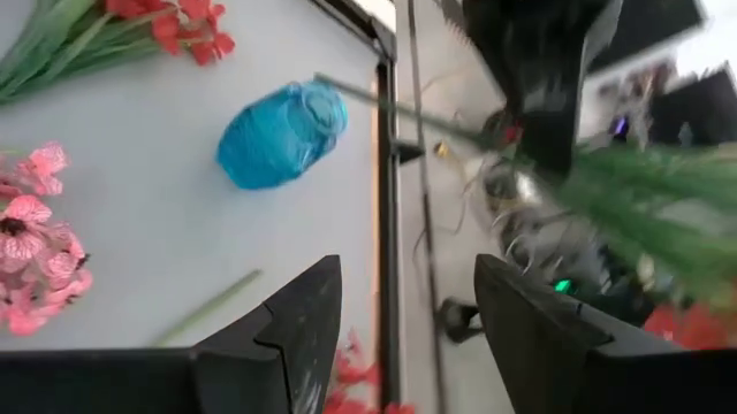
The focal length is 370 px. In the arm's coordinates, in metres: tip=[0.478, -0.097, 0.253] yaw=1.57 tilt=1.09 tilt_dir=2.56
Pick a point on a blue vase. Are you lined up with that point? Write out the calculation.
Blue vase: at (282, 132)
Where the gripper would land if lowered straight down: (130, 346)
Offset right in the image ≈ 0.038 m
Offset up in the image ≈ 0.157 m
Image right, in the arm's axes = (cos(yaw), sin(yaw)) = (cos(1.57), sin(1.57)) = (0.001, 1.000)
Image up, in the arm's axes = (-sin(yaw), cos(yaw)) = (-1.000, 0.001)
Move = offset right * image right + offset up * image up = 0.038 * (0.001, 1.000) + 0.157 * (-1.000, 0.001) = (-0.157, 0.038) m
Goal = tip + move = (0.478, -0.097) + (-0.157, 0.038) = (0.321, -0.059) m
Length of the move = sqrt((-0.157)^2 + 0.038^2) = 0.162 m
Lined up (within 0.02 m)? 0.162 >= 0.02, so no
